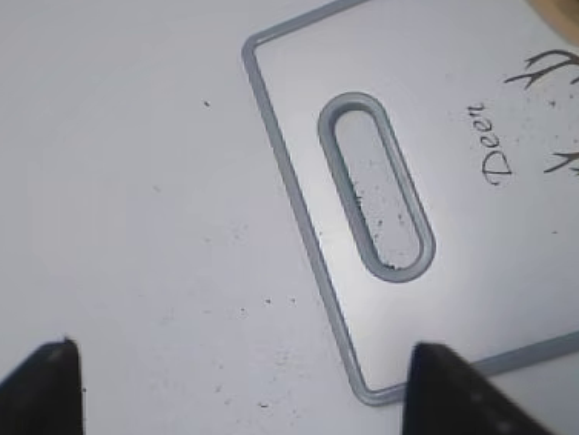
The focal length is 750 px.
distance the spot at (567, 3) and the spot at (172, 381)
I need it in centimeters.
30.6 centimeters
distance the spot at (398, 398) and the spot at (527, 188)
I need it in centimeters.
13.1 centimeters
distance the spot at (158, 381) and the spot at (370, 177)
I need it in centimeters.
17.2 centimeters
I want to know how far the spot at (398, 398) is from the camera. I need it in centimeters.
41.0 centimeters
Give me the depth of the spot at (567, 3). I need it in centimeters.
42.4 centimeters
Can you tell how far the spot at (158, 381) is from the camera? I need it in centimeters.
44.2 centimeters
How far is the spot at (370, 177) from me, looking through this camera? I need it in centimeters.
43.3 centimeters
